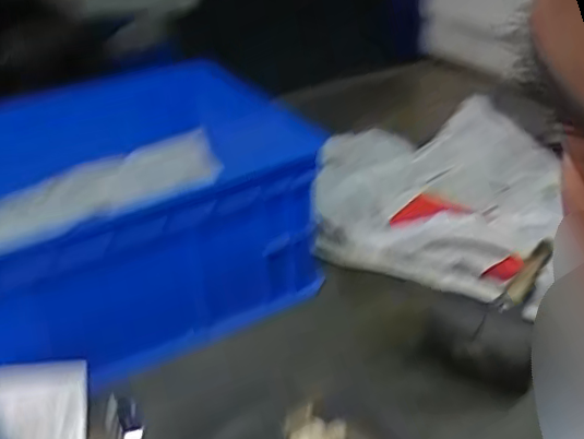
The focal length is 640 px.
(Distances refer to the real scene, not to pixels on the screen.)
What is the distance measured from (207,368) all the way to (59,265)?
0.678 feet

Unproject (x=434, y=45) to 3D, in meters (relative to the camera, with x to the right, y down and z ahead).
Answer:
(0.338, -0.411, 1.514)

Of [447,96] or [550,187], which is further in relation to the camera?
[447,96]

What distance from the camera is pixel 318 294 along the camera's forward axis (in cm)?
81.4

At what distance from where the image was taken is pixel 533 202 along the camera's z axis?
3.104ft

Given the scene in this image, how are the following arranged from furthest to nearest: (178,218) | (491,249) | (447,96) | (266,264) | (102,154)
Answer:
1. (447,96)
2. (102,154)
3. (491,249)
4. (266,264)
5. (178,218)

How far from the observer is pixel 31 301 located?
585 millimetres

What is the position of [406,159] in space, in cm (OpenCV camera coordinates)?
(19.4, -10.0, 108.3)

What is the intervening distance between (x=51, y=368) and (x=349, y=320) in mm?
339

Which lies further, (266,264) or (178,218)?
(266,264)

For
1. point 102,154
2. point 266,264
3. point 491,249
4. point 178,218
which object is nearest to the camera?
point 178,218

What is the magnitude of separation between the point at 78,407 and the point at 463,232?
0.52 metres

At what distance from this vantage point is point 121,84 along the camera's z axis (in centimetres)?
92.2

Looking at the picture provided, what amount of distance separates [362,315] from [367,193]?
0.31 m

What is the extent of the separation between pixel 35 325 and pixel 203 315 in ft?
0.64

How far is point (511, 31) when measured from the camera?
1537mm

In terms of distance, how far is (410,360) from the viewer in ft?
2.29

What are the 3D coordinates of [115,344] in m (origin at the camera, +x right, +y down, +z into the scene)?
(-0.187, 0.132, 0.678)

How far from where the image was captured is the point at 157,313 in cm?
69.2

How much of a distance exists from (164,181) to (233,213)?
410 mm

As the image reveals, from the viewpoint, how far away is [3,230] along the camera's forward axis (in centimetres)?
91.2

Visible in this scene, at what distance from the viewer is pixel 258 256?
0.74 metres

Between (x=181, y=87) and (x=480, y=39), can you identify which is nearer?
(x=181, y=87)
